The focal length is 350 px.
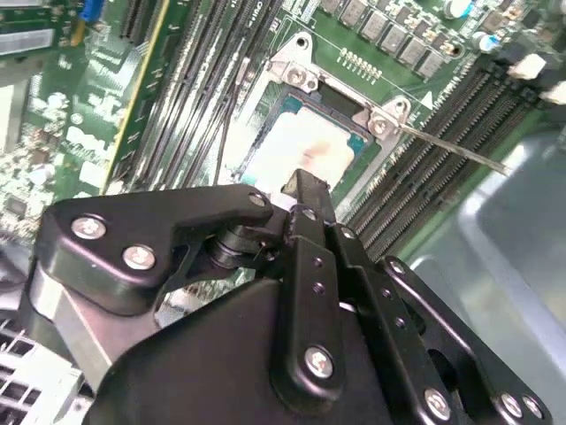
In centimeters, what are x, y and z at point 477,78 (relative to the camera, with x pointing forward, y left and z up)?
(16.1, -9.1, 6.1)

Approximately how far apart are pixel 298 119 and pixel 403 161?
6.2 centimetres

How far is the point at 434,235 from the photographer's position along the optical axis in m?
0.206

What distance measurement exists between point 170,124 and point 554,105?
0.618 ft

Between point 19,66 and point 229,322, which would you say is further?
point 19,66

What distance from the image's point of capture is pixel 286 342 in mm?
64

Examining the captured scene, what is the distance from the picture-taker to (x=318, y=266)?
0.092 metres

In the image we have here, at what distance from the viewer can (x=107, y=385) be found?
0.051 meters

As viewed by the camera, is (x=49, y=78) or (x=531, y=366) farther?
(x=49, y=78)

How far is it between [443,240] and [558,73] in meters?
0.095

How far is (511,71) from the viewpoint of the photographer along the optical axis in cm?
15.0

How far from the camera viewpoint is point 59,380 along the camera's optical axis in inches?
9.23

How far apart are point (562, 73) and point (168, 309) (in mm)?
264

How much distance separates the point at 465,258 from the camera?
0.179 metres

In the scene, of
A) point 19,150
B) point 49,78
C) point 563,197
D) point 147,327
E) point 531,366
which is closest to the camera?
point 147,327

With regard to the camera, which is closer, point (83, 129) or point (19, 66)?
point (19, 66)

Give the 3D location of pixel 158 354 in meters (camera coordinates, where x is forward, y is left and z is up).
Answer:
(0.056, 0.020, -0.023)

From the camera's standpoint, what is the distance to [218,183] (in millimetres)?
194

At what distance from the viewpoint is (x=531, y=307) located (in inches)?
5.44

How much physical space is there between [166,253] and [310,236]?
1.98 inches

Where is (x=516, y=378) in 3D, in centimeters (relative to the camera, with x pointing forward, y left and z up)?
(9.1, -6.1, -4.4)

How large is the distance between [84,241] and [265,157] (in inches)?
4.85

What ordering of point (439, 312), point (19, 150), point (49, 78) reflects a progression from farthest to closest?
point (19, 150)
point (49, 78)
point (439, 312)
